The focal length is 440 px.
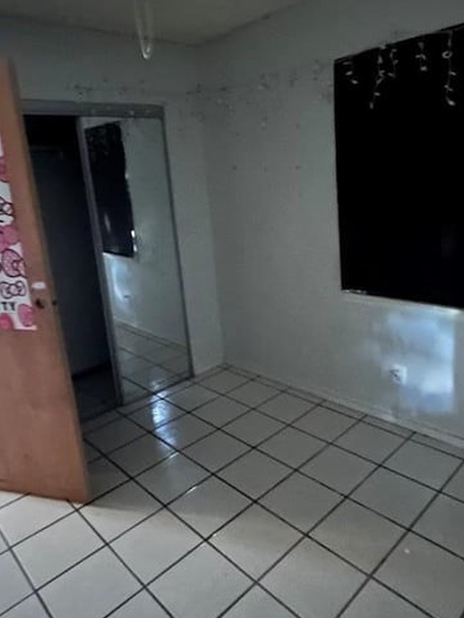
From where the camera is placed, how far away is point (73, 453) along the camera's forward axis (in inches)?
83.8

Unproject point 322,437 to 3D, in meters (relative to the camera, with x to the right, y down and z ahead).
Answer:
(0.51, 0.71, 2.56)

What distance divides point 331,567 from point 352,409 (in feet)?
3.86

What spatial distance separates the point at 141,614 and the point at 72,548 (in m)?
0.47

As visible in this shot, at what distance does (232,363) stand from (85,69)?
230cm

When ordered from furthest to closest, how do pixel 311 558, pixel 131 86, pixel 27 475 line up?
pixel 131 86
pixel 27 475
pixel 311 558

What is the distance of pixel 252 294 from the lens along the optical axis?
322 centimetres

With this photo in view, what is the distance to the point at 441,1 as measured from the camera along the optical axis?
1870 mm

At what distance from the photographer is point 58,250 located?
322 centimetres

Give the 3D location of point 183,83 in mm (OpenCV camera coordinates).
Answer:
(-339, -1588, 2992)

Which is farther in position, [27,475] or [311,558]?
[27,475]

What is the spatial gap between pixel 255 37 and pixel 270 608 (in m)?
2.90

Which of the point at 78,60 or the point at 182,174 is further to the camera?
the point at 182,174

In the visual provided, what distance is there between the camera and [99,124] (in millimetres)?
2961

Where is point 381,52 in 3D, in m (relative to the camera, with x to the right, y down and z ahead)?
(0.74, -1.27, 2.08)

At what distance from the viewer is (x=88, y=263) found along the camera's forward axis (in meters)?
3.30

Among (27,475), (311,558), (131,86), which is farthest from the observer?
(131,86)

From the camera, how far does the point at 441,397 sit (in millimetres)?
2378

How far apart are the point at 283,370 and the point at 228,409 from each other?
0.51m

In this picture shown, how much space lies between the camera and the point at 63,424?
210 cm

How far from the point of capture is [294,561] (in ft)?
5.90

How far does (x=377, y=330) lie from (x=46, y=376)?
1760mm

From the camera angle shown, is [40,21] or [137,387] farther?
[137,387]
